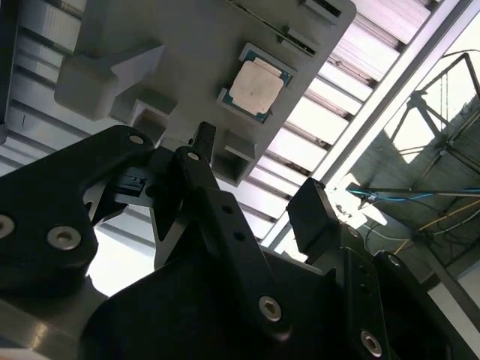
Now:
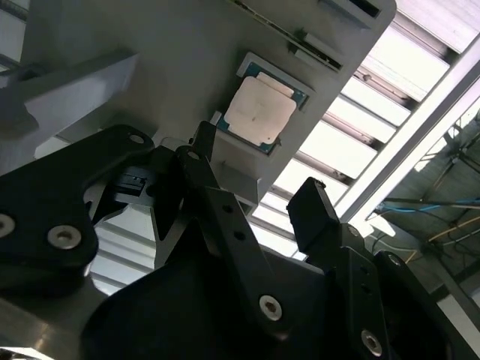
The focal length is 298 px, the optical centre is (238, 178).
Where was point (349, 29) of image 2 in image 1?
[322, 25]
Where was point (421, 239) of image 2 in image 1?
[412, 228]
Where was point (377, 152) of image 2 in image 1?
[348, 123]
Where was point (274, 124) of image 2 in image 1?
[267, 98]
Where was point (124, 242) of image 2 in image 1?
hidden
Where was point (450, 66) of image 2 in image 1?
[400, 54]
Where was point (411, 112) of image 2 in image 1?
[373, 90]
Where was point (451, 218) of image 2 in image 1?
[440, 208]
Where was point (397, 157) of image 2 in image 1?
[364, 126]
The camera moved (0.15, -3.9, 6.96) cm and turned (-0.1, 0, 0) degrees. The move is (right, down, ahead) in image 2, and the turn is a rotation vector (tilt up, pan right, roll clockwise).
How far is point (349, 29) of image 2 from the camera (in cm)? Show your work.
In image 1: (322, 25)
Lens distortion: small
Without the rotation = (322, 25) rotated by (0.1, 0, 0) degrees = (322, 24)
Parallax in x = 322 - 349 = -27 px
Pixels from centre = 322 - 238 = 84 px
Depth = (focal length * move right - pixels from centre * move ahead) / parallax = (298 * 0.15 - 84 * 6.96) / (-27) = (44.7 - 584.64) / (-27) = -539.94 / (-27) = 20.0 cm
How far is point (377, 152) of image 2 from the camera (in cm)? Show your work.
In image 1: (348, 123)
Lens distortion: small
Without the rotation = (348, 123) rotated by (0.1, 0, 0) degrees = (348, 122)
Parallax in y = 122 - 152 = -30 px
Pixels from centre = 122 - 178 = -56 px
Depth = (focal length * move down - pixels from centre * move ahead) / parallax = (298 * (-3.9) - (-56) * 6.96) / (-30) = (-1162.2 - (-389.76)) / (-30) = -772.44 / (-30) = 25.7 cm
